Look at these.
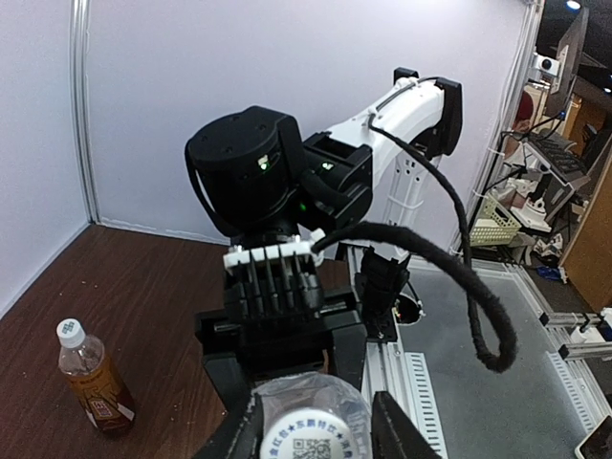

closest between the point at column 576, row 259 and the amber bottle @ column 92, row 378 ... The amber bottle @ column 92, row 378.
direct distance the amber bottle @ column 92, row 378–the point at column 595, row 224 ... 315.2 cm.
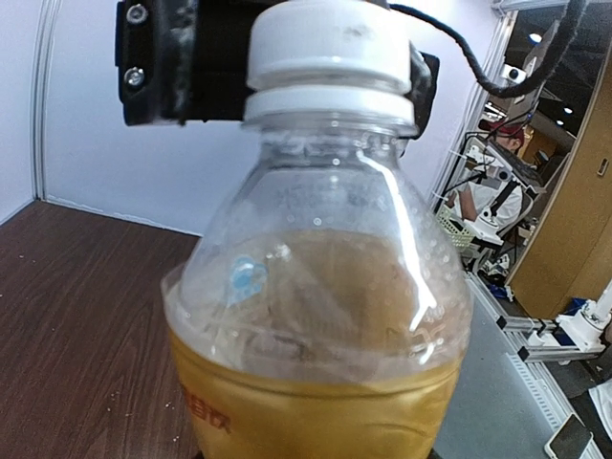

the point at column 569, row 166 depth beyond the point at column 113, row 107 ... 164.6 cm.
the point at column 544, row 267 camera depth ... 236.3 cm.
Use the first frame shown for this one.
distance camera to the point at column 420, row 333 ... 59.6 cm.
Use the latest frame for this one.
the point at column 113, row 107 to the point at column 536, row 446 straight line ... 109.5 cm.
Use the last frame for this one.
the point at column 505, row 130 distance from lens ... 65.4 cm.
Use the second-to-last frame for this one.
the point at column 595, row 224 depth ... 200.5 cm.
